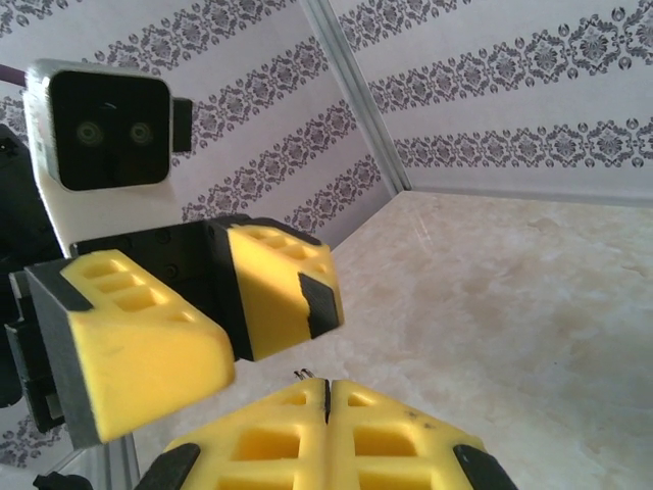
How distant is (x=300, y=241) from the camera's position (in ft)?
0.525

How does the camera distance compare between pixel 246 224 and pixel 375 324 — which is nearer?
pixel 246 224

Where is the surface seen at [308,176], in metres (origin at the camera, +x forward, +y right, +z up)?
(0.840, -0.038, 0.153)

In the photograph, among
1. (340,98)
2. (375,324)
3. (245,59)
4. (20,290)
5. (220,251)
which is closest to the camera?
(20,290)

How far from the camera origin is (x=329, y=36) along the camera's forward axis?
79.0 centimetres

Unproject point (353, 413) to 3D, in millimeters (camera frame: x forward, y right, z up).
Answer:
(73, 5, -30)

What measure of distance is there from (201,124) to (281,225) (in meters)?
0.613

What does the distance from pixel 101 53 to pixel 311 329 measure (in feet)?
2.224

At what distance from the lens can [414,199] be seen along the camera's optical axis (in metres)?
0.847

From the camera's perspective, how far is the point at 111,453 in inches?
25.09

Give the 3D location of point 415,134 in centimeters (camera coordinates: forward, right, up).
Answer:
(81.9, 18.2, 23.5)

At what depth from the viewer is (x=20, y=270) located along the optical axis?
19.2 cm

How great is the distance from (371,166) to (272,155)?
0.798ft

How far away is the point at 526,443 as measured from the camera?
355 mm

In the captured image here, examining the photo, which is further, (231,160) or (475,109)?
(231,160)

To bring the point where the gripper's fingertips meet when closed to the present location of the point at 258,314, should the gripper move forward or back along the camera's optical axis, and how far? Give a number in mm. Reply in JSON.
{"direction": "forward", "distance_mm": 68}

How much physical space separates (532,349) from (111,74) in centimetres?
44.6

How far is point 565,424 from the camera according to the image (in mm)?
351

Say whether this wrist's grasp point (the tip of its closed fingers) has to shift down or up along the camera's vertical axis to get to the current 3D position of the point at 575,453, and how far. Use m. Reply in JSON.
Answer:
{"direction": "down", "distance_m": 0.135}

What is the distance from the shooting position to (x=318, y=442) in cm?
6.5

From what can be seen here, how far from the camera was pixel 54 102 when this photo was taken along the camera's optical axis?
0.437 ft

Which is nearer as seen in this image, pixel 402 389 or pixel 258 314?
pixel 258 314

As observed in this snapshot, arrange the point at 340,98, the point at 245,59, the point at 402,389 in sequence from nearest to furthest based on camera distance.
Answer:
the point at 402,389, the point at 245,59, the point at 340,98

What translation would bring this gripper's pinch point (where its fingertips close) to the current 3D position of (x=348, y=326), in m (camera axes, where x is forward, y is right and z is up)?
(0.518, 0.032, -0.081)

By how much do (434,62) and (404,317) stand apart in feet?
1.413

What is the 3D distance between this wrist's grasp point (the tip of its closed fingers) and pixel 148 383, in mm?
45

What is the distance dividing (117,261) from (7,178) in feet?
0.370
